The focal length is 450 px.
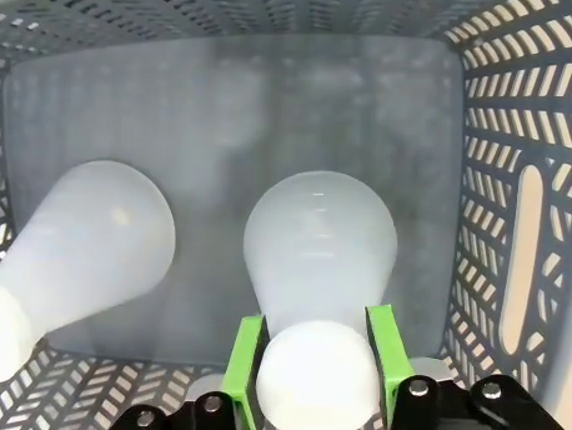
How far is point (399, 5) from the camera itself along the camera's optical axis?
163 mm

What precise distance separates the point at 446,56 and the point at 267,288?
0.159 meters

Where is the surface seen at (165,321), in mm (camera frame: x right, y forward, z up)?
(-77, 280, -69)

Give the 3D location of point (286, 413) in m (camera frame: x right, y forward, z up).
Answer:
(0.000, 0.117, -0.055)

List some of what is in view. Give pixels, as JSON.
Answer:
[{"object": "grey mesh basket", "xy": [523, 156]}]

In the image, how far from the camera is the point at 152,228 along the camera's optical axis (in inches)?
9.42

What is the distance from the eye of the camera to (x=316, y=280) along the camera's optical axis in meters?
0.162

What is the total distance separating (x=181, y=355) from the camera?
0.938 feet

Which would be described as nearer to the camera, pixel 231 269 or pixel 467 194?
pixel 467 194

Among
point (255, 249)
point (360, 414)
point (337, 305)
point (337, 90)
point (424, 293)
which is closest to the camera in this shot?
point (360, 414)

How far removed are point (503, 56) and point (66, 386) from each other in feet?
1.015

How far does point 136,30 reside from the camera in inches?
8.06

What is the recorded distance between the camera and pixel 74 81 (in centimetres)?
24.4

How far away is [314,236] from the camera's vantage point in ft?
0.626

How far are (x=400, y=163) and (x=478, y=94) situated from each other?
0.058 meters

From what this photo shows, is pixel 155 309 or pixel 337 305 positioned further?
pixel 155 309

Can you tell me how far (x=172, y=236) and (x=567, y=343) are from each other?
209 millimetres

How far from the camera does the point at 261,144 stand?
24.8 cm
